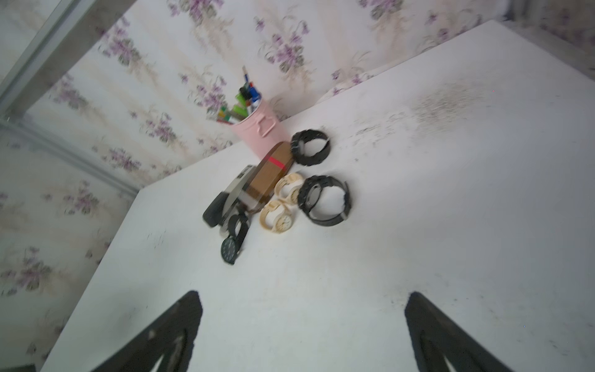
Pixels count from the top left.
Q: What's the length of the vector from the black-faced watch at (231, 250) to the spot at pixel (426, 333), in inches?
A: 13.7 in.
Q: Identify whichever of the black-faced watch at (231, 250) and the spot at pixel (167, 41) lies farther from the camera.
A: The spot at pixel (167, 41).
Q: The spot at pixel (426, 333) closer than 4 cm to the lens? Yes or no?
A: No.
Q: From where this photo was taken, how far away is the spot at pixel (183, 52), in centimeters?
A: 48.6 cm.
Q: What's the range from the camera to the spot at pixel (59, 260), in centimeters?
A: 61.1 cm.
